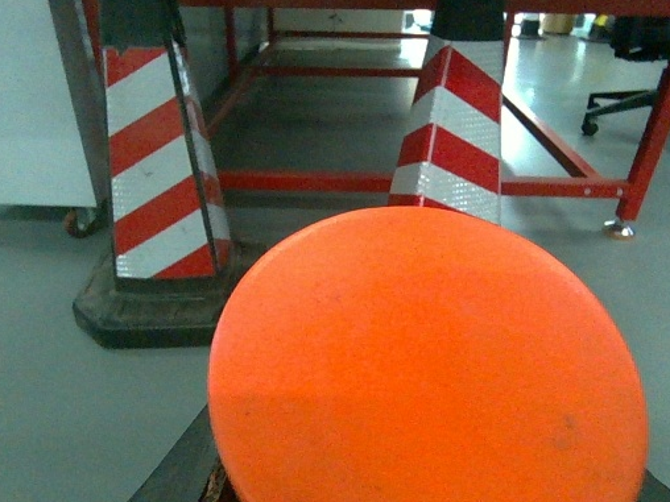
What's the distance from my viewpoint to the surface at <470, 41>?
Estimated at 35.0 in.
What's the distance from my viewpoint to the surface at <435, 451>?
Estimated at 2.4 in.
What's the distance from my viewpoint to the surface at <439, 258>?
Estimated at 2.6 in.
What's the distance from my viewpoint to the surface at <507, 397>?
Estimated at 2.4 in.
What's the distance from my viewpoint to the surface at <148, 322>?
Estimated at 37.6 in.
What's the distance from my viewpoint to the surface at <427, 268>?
Estimated at 2.6 in.
